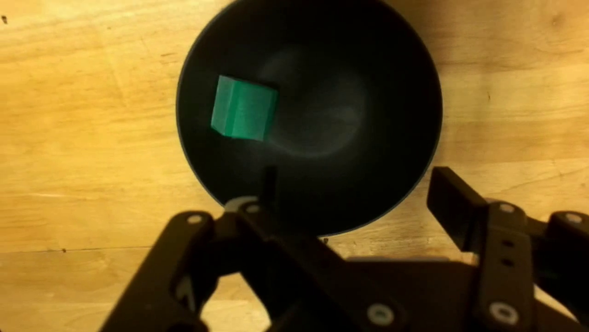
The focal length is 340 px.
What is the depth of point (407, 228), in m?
0.346
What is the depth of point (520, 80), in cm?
28.1
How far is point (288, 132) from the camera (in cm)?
31.1
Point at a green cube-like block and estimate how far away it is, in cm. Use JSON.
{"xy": [246, 99], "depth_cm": 27.3}
